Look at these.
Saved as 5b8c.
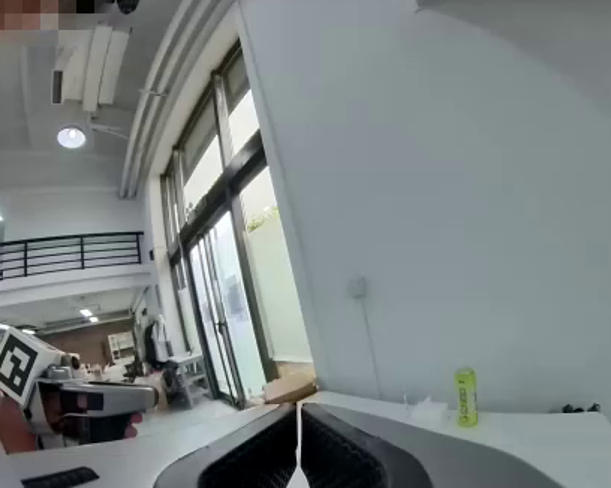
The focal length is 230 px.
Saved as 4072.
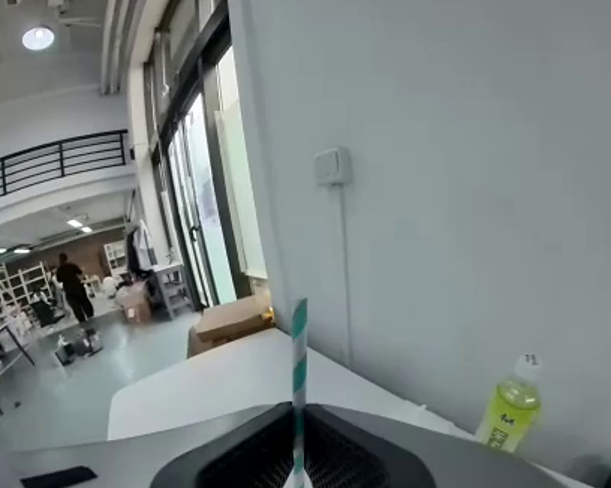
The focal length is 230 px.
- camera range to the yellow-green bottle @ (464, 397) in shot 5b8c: 46 centimetres.
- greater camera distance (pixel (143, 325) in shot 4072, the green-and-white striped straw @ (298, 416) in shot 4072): Pixel (143, 325) in shot 4072.
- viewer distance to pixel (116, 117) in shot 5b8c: 339 centimetres.
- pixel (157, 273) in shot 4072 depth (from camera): 275 centimetres.
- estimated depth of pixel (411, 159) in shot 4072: 45 centimetres.
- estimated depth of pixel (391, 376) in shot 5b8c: 85 centimetres.
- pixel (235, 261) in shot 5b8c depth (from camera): 233 centimetres.
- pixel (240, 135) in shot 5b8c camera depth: 250 centimetres.
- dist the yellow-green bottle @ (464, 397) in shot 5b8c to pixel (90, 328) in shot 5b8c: 599 centimetres.
